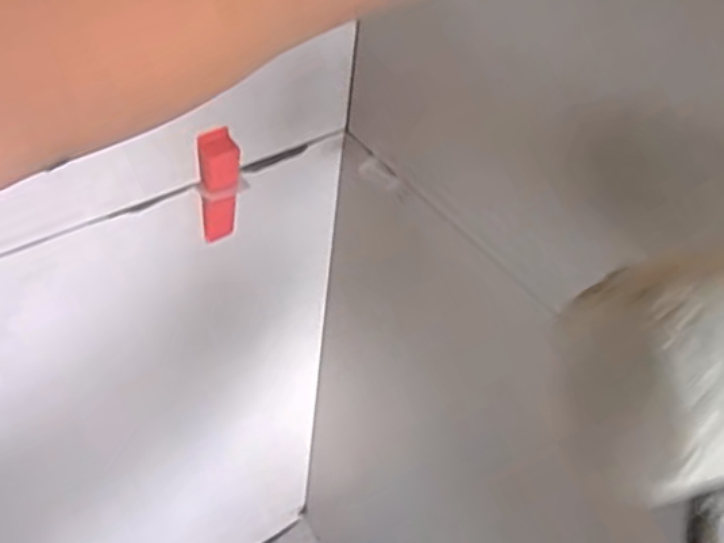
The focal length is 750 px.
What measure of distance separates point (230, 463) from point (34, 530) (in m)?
0.173

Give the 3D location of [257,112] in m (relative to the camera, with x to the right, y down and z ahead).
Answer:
(-0.064, -0.098, 0.465)

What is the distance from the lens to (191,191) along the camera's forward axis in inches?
18.68

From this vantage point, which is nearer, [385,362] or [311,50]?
[311,50]

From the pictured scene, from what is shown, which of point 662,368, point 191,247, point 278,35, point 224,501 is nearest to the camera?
point 662,368

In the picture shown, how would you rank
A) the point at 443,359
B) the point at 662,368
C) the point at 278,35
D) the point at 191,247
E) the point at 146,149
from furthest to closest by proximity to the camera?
the point at 443,359 > the point at 191,247 > the point at 146,149 > the point at 278,35 > the point at 662,368

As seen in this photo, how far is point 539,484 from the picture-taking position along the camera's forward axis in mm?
857

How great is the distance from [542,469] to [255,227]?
503 millimetres

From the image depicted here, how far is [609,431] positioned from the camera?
21.1cm

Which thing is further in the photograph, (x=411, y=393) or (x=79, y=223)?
(x=411, y=393)

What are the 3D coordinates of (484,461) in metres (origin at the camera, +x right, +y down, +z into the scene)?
(0.142, 0.221, 0.878)

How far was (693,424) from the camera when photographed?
193 mm

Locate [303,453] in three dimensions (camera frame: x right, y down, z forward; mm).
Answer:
(-61, 188, 780)

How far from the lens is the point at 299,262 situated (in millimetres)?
571

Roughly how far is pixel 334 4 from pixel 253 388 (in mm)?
425

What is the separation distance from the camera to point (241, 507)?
2.555 ft

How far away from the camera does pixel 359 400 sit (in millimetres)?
916

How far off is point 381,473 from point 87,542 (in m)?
0.375

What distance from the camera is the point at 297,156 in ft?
1.681

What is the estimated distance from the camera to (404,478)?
903 mm

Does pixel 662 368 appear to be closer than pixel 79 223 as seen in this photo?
Yes

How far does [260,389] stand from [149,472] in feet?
0.363

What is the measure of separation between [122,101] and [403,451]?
2.447ft
